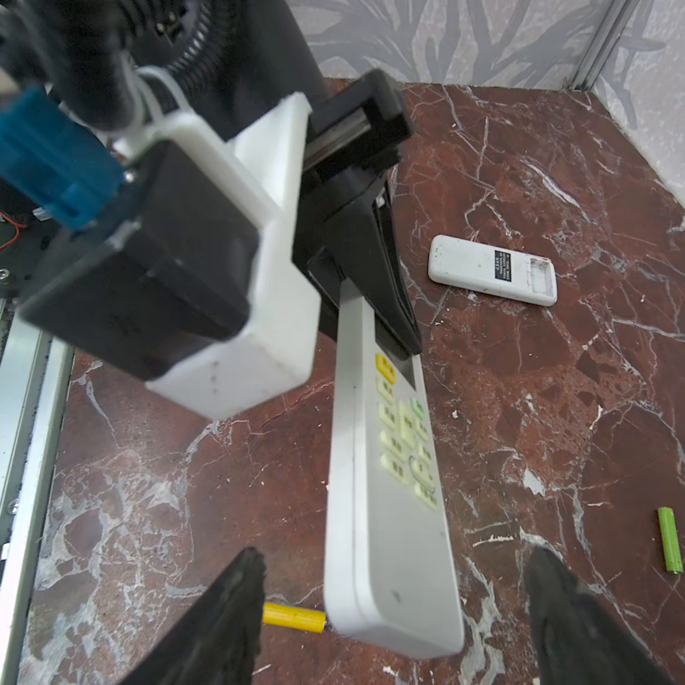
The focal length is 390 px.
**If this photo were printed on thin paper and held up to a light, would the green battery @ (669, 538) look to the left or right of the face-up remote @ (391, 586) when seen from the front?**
Right

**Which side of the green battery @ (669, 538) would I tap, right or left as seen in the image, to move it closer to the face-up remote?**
Right

